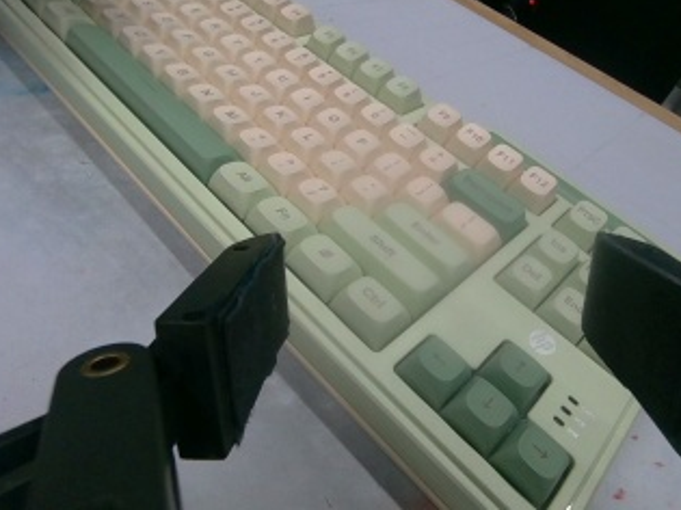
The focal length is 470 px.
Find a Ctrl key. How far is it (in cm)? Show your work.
Pixel: (366, 305)
Edge pixels: (347, 288), (395, 335)
Span in pixels = √((395 − 347)² + (335 − 288)²) = 67 px
Real span ≈ 2.2 cm
Depth = focal length × real span ÷ span in pixels = 470 × 2.2 ÷ 67 = 15.4 cm
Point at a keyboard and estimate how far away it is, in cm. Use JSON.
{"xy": [277, 137], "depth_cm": 20.3}
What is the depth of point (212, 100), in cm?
20.3
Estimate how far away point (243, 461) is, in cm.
13.7
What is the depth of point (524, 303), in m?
0.174
